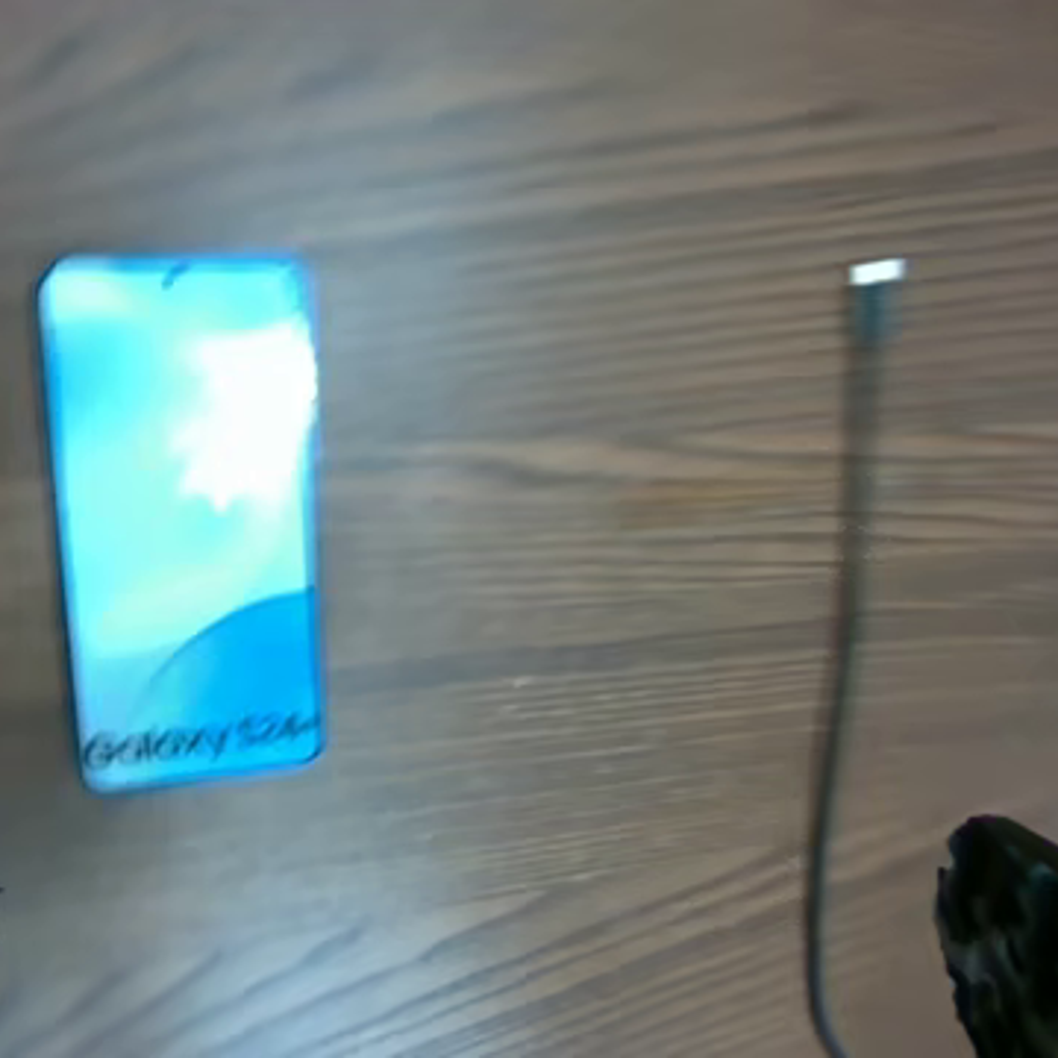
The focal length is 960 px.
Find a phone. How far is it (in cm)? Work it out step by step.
Position in the image: (174, 333)
Edge pixels: (173, 260), (198, 780)
Size in pixels = sqrt((198 - 173)^2 + (780 - 260)^2) = 521 px
True size: about 15.8 cm
Distance from the camera = focal length * true size / size in pixels = 960 * 15.8 / 521 = 29.1 cm
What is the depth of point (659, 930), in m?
0.37
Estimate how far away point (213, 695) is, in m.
0.30
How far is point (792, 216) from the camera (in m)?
0.35
